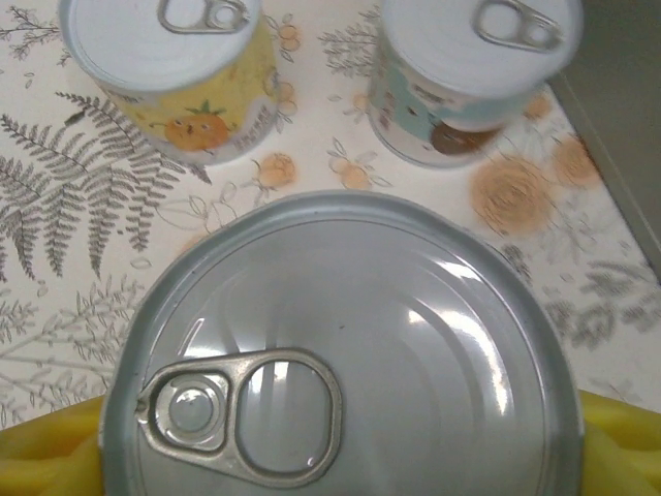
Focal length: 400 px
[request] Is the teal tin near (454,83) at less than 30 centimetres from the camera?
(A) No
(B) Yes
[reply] (B)
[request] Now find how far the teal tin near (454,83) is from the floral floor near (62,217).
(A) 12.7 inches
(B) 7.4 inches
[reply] (B)
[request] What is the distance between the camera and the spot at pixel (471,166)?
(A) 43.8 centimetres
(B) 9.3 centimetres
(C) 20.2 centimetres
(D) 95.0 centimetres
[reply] (C)
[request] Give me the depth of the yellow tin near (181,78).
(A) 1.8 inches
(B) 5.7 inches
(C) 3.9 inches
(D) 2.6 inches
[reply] (B)
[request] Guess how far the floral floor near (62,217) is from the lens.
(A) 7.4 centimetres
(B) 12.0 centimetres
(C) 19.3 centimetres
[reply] (C)
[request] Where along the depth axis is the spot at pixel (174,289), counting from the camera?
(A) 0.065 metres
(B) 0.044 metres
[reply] (A)
